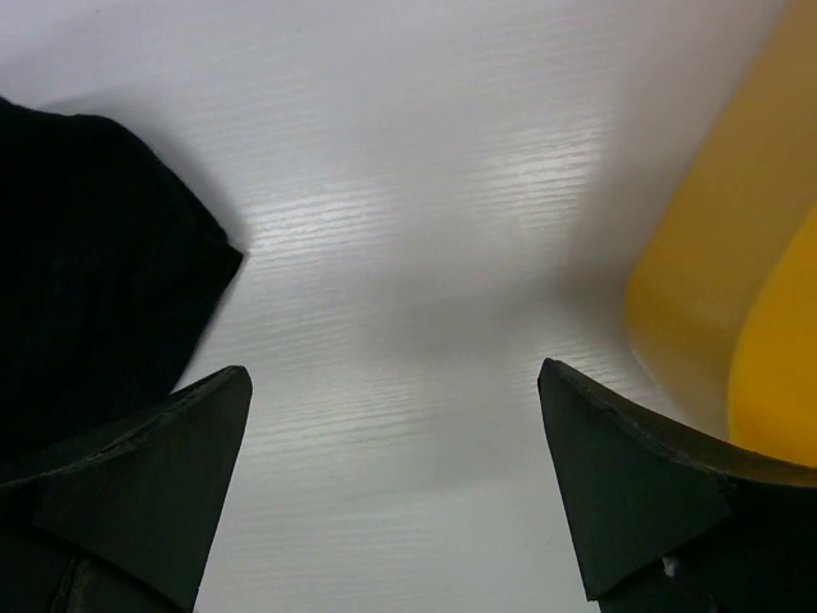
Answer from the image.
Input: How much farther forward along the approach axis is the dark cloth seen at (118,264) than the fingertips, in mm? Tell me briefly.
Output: About 74 mm.
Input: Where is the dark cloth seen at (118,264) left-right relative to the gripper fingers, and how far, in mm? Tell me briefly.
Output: Probably 121 mm left.
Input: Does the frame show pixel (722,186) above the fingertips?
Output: Yes.
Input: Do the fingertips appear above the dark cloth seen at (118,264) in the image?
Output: No.
